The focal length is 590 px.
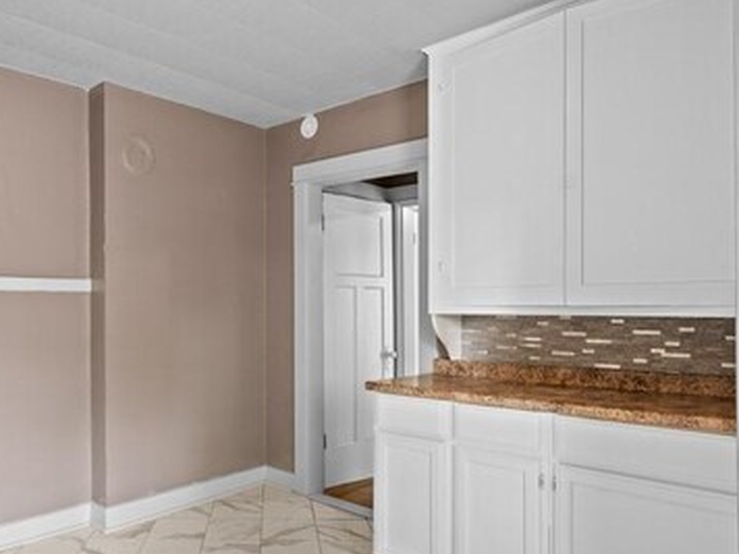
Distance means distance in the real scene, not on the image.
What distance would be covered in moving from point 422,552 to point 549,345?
3.81 feet

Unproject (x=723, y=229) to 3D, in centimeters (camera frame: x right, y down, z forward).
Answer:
(122, -16, 241)

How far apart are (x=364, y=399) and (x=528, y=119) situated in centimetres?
244

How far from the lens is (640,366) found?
2831 mm

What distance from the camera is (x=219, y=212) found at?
3.97 metres

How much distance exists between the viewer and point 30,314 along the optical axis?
301cm

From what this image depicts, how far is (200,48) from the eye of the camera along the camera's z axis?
2964 millimetres

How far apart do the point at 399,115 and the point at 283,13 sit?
3.87 feet

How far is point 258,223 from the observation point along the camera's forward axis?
4280 mm

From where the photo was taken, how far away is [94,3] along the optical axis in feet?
7.95

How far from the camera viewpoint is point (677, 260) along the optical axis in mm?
2488

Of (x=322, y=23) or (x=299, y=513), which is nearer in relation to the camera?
(x=322, y=23)

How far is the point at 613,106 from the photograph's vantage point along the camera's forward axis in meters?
2.63

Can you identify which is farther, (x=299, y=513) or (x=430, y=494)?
(x=299, y=513)

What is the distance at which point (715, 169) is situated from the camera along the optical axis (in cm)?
243

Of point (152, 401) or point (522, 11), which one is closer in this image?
point (522, 11)

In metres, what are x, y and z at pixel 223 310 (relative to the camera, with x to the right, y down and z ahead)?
(-1.02, 0.23, 3.97)

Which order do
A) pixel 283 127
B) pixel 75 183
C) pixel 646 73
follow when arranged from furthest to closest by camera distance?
pixel 283 127 → pixel 75 183 → pixel 646 73

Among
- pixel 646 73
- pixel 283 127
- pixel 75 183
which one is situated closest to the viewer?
pixel 646 73

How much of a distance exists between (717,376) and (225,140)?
3057 millimetres

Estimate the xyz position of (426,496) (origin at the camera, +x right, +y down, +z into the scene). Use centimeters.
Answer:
(24, 101, 275)

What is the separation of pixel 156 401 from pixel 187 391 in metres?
0.25

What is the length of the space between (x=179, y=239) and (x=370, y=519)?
6.92ft
